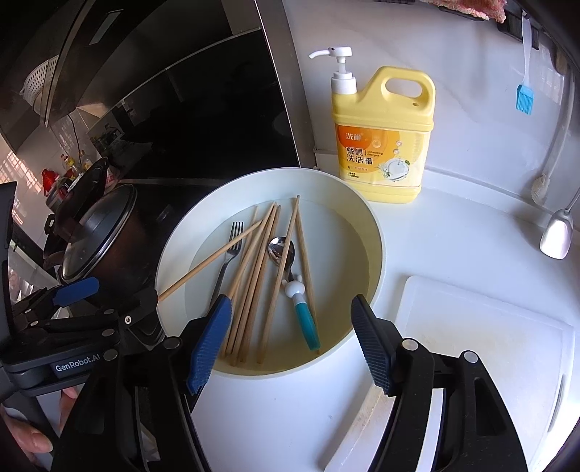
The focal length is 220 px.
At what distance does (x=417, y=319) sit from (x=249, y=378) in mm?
197

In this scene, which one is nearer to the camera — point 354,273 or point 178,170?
point 354,273

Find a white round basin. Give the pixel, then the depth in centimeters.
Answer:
(363, 218), 26.6 centimeters

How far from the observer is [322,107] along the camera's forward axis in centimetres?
32.7

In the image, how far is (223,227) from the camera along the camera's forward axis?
0.358 meters

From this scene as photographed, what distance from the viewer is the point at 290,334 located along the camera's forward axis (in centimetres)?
23.9

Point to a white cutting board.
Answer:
[486,349]

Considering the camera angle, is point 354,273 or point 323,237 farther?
point 323,237

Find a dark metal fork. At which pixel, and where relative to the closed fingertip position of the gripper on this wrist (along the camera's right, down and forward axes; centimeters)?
(229, 255), offset (-9.2, -2.6, 19.1)

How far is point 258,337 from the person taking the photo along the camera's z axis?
246 millimetres

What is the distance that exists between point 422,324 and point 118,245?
1.273 feet

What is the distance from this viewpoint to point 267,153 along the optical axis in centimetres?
36.2

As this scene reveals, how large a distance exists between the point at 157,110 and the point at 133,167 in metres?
0.351

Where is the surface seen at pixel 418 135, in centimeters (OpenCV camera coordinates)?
(16.3, -14.3, 22.6)

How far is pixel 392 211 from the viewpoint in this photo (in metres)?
0.336

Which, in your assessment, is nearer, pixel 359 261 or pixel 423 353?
pixel 423 353

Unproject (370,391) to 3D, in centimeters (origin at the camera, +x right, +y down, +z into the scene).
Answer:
(8.5, 15.4, 19.3)

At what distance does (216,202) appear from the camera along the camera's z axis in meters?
0.339

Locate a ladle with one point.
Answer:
(558, 232)

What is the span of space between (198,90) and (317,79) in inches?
7.80

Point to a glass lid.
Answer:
(98, 236)

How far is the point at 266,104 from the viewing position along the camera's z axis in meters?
0.279

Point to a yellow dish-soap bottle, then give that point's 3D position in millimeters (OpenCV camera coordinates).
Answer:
(384, 134), at (120, -145, 243)
